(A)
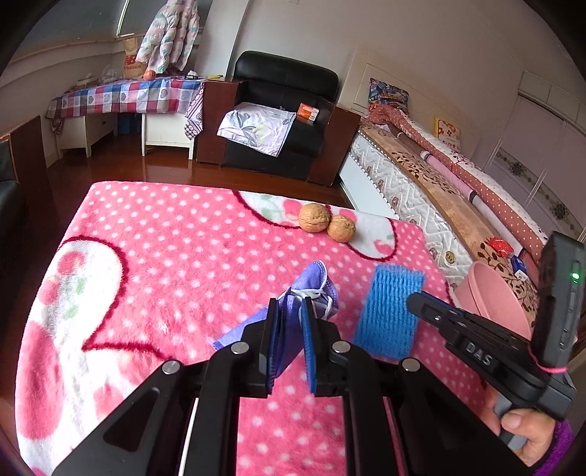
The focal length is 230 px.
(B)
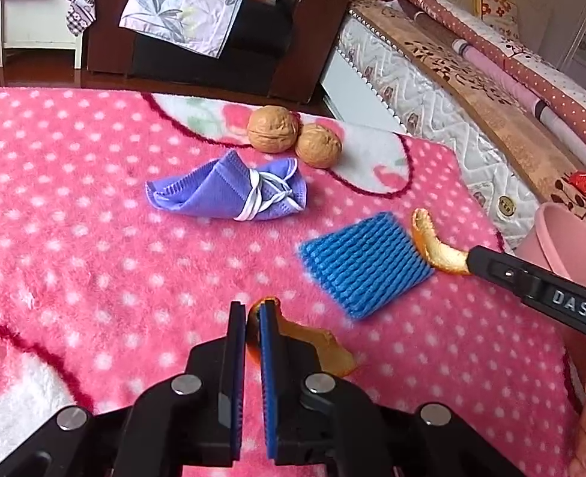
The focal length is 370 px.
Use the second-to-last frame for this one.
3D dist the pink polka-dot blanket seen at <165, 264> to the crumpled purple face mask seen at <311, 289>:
0.137 meters
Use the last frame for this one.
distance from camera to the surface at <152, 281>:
0.174 meters
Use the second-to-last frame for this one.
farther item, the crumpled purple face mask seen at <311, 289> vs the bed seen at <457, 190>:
the bed
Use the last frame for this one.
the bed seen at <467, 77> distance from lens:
0.817 meters
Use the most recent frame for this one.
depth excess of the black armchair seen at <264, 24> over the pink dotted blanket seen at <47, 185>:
0.986 meters
